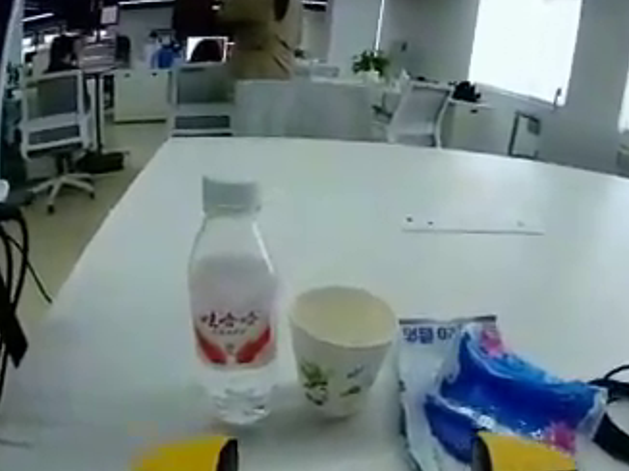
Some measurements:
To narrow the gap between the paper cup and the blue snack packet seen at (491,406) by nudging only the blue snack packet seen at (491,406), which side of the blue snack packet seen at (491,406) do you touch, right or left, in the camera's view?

right

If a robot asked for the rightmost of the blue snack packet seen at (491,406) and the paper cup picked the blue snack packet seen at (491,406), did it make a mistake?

no

